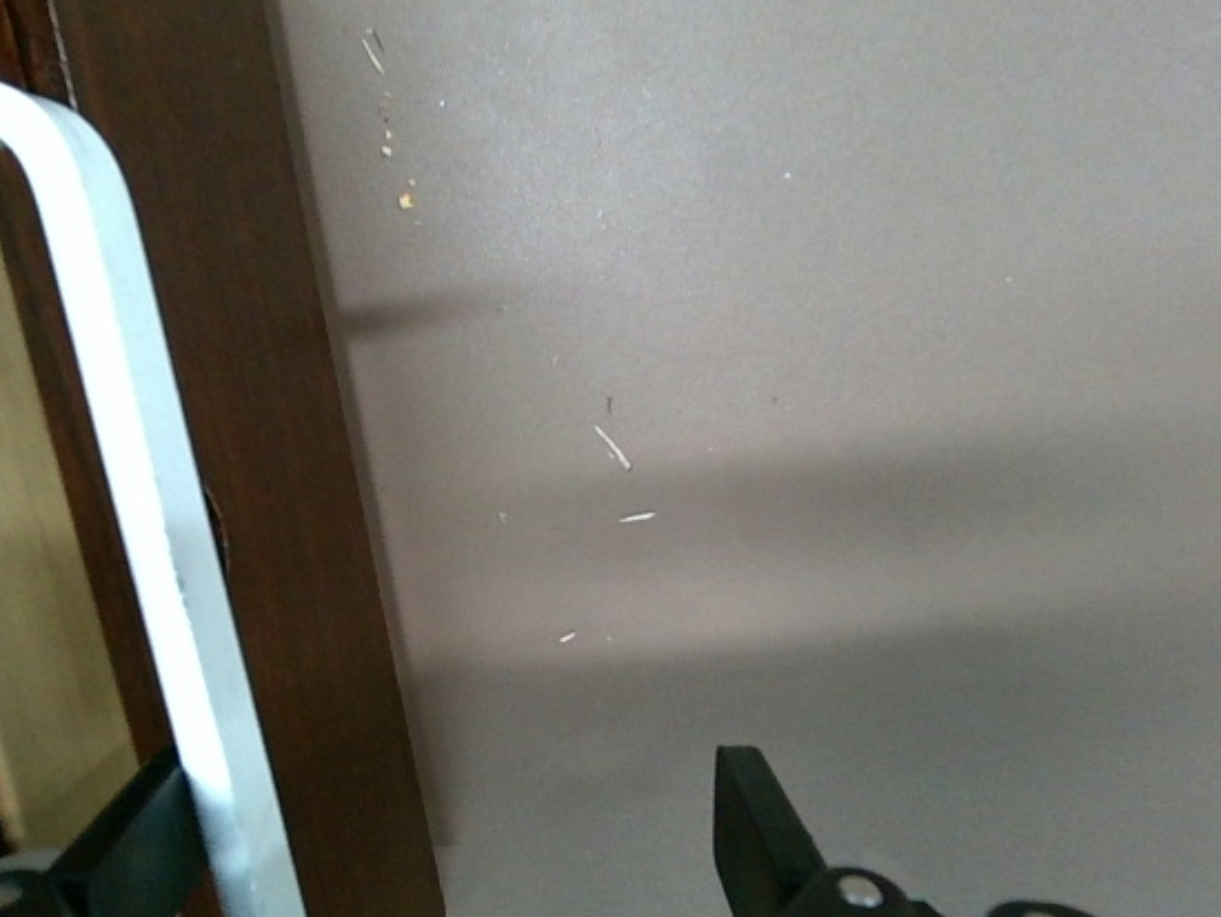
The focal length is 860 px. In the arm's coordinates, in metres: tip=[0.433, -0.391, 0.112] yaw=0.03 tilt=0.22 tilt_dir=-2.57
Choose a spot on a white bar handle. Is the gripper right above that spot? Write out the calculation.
White bar handle: pixel (134, 456)
Going straight down, the gripper lands at: (554, 562)
Gap right in the picture ≈ -0.040 m
Gap up in the picture ≈ 0.067 m
Picture right, in the arm's axes = (cos(yaw), sin(yaw)) = (cos(0.03), sin(0.03)) = (1.000, 0.030)
Picture up, in the arm's axes = (-sin(yaw), cos(yaw)) = (-0.030, 1.000)
Move = gap right × picture right + gap up × picture up = -0.040 × (1.000, 0.030) + 0.067 × (-0.030, 1.000) = (-0.042, 0.066) m
New position = tip + move = (0.433, -0.391) + (-0.042, 0.066) = (0.391, -0.325) m
Distance to move = √((-0.042)² + 0.066²) = 0.078 m
Lined up (within 0.02 m)? 0.078 ≥ 0.02, so no
